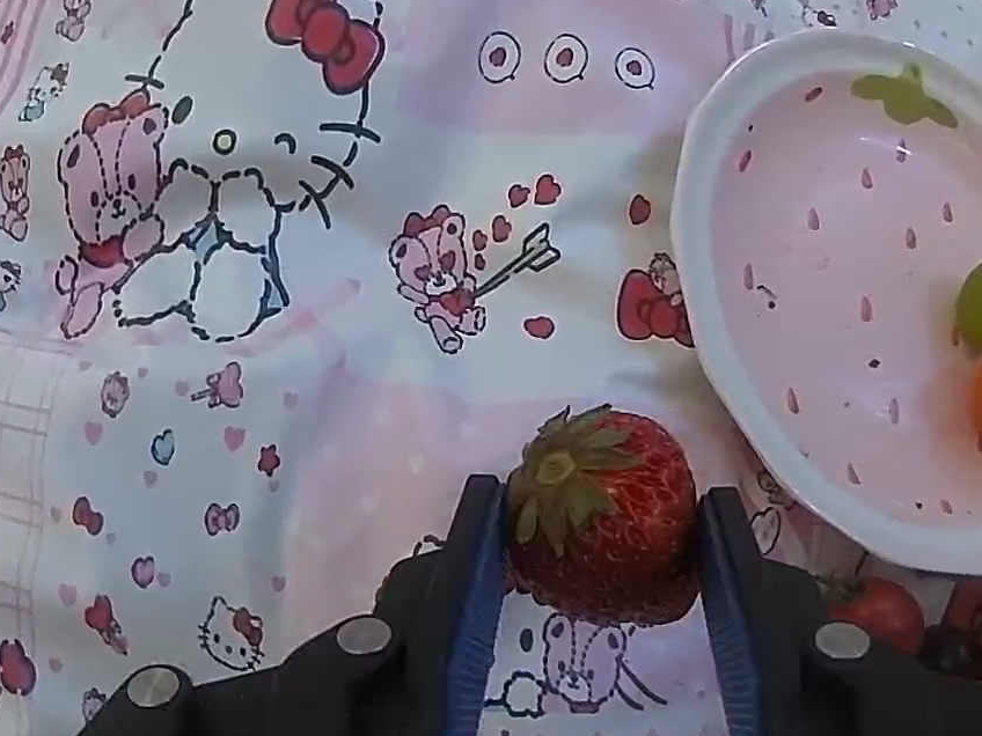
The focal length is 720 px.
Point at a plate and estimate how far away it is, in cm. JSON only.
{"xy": [836, 215], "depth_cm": 24.6}
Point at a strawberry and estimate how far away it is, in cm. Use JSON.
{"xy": [598, 498], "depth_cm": 10.3}
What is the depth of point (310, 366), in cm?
17.0
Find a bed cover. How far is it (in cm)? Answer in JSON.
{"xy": [250, 178], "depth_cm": 18.8}
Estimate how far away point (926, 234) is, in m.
0.253
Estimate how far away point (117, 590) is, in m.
0.134
